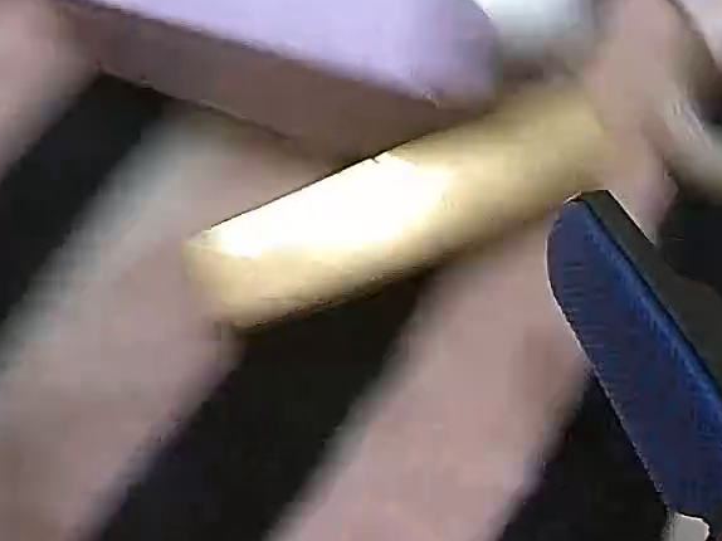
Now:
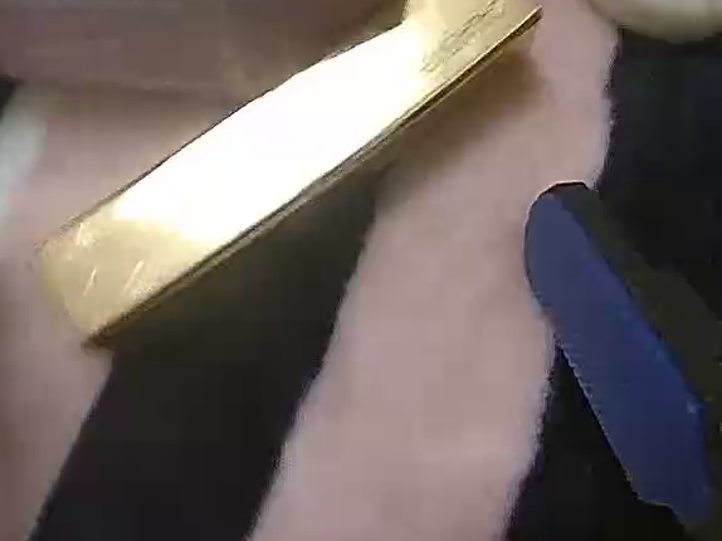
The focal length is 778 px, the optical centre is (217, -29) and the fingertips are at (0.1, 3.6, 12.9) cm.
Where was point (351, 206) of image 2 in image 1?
[436, 269]
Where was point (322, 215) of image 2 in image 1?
[412, 271]
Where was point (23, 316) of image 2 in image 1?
[160, 298]
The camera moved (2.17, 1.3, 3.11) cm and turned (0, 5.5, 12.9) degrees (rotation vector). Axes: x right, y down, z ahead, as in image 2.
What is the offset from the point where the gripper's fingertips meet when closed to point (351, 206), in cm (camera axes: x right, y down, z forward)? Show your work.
Match in image 1: (436, 269)
Lens distortion: too large to triangulate
Depth by eye ≈ 11.8 cm
Right of the camera ≈ 2.1 cm
Down from the camera ≈ 3.7 cm
Offset = (right, down, depth) − fingertips = (2.1, 3.7, 11.8) − (0.1, 3.6, 12.9) = (2.0, 0.1, -1.1) cm
Between the fingers? maybe
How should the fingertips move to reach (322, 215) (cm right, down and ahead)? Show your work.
Match in image 1: (412, 271)
Lens distortion: too large to triangulate
Depth by eye ≈ 11.9 cm
Right of the camera ≈ 1.7 cm
Down from the camera ≈ 3.9 cm
Offset = (right, down, depth) − fingertips = (1.7, 3.9, 11.9) − (0.1, 3.6, 12.9) = (1.6, 0.3, -1.0) cm
Between the fingers? yes
